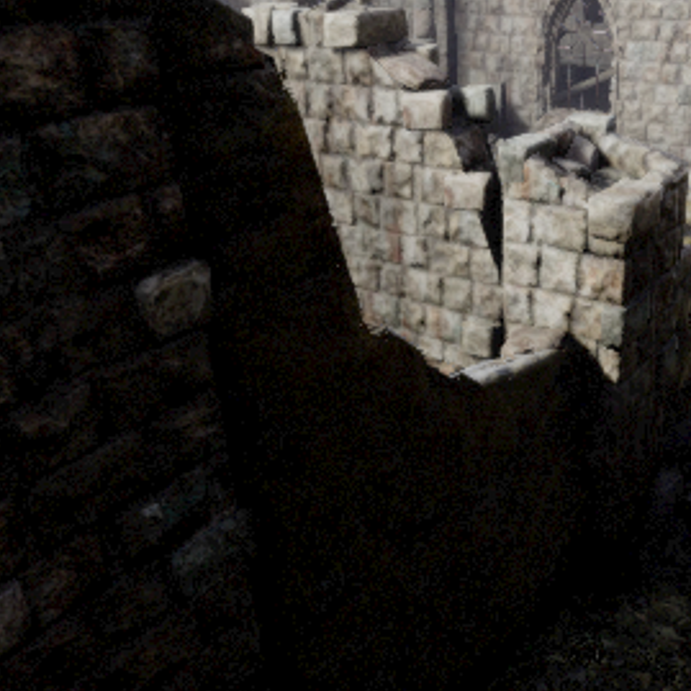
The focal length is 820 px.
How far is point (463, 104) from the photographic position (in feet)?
28.7

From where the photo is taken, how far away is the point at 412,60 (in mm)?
8748

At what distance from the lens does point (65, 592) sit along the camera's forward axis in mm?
4054

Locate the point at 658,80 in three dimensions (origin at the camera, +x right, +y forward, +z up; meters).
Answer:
(6.50, 15.98, 5.52)

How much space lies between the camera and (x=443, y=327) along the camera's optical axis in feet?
31.5

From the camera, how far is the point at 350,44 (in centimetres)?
888

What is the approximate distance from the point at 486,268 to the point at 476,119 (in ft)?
5.32

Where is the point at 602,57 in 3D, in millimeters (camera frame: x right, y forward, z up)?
(8310, 25143, 9348)

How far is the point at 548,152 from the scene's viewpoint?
305 inches

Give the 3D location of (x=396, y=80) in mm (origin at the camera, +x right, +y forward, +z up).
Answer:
(582, 8742, 2864)

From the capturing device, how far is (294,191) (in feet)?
15.6

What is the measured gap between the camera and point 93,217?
12.1 feet

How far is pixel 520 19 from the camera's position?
58.6ft
